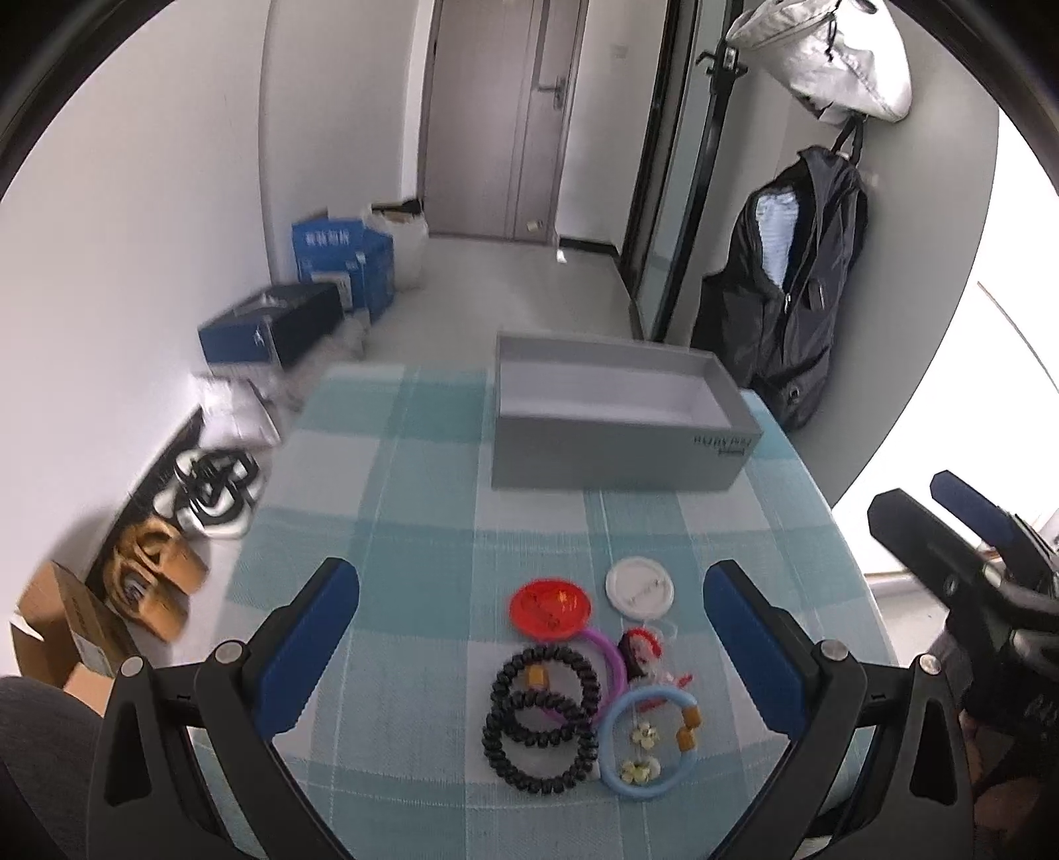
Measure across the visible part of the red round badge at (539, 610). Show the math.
Real span ≈ 4.4 cm
Endpoints: (507, 610), (592, 610)
Span in the image = 592 − 507 = 85 px
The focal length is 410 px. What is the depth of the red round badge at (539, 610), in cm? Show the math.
Distance from the camera = focal length × real span ÷ span in the image = 410 × 4.4 ÷ 85 = 21.2 cm
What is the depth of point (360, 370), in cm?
34.7
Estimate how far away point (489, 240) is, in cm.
220.1
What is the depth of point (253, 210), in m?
0.82
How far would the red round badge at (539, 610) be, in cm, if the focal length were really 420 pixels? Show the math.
Distance from the camera = focal length × real span ÷ span in the image = 420 × 4.4 ÷ 85 = 21.7 cm
